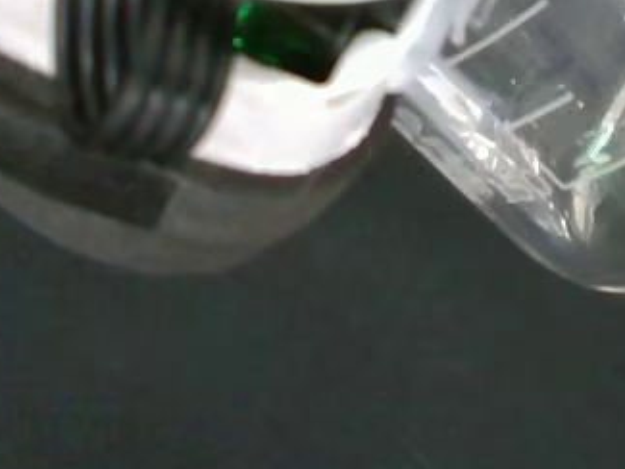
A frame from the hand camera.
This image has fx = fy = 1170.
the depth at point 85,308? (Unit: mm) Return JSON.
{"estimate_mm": 244}

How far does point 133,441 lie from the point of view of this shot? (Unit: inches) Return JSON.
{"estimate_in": 9.6}

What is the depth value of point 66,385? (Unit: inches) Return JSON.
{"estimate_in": 9.5}

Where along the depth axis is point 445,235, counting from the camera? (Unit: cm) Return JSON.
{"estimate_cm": 27.9}

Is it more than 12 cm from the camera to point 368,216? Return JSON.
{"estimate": true}

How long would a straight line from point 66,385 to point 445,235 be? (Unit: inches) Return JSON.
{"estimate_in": 3.7}

